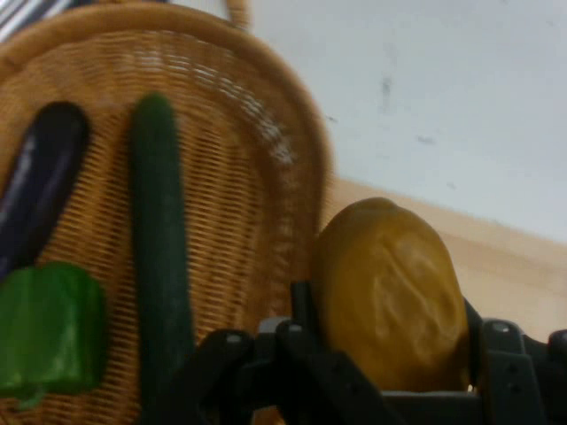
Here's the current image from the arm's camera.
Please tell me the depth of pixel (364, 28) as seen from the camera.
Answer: 492 millimeters
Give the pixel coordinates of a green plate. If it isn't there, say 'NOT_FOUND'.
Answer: NOT_FOUND
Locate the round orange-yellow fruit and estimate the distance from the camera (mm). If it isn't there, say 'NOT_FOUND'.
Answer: (390, 293), 145 millimeters
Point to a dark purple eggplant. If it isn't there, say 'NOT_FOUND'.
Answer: (40, 181)
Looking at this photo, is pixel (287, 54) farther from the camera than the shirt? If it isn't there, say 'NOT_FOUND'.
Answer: NOT_FOUND
